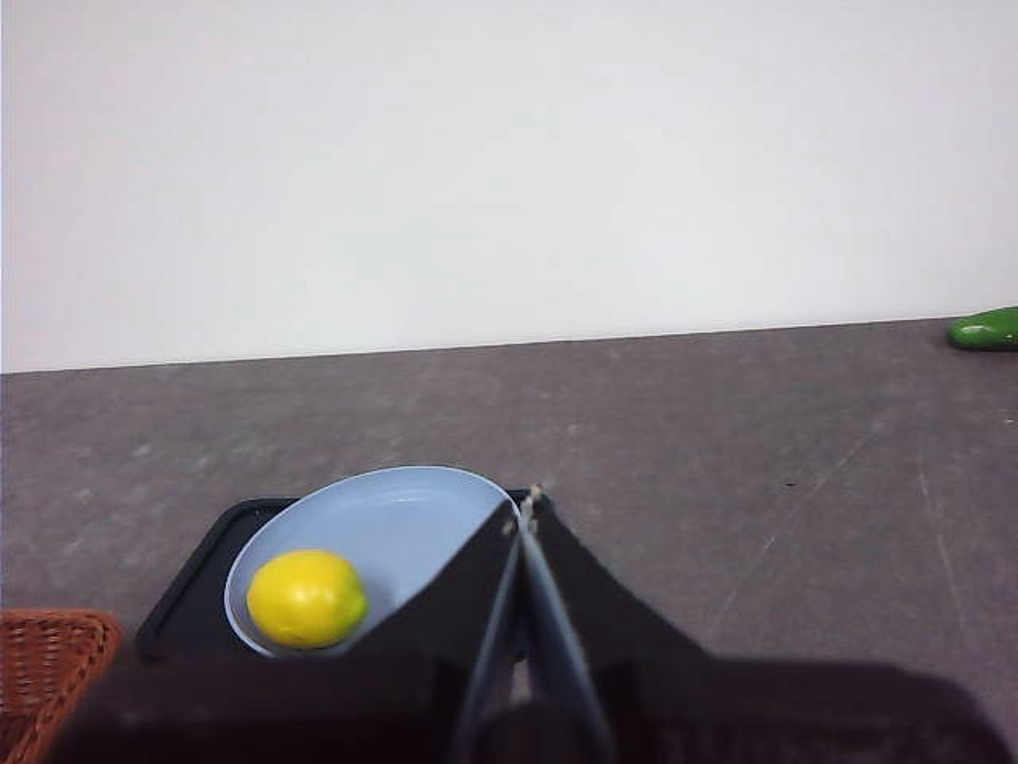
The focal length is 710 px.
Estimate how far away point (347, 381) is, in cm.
78.4
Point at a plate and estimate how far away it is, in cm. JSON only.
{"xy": [398, 518], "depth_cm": 54.3}
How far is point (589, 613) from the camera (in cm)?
8.9
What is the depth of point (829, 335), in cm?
76.0
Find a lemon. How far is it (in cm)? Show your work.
Position in the image: (306, 597)
Edges: (250, 614), (362, 586)
Size in the image = sqrt((362 - 250)^2 + (614 - 586)^2) = 115 px
Real size: about 6.6 cm
Depth = focal length * real size / size in the image = 710 * 6.6 / 115 = 40.7 cm
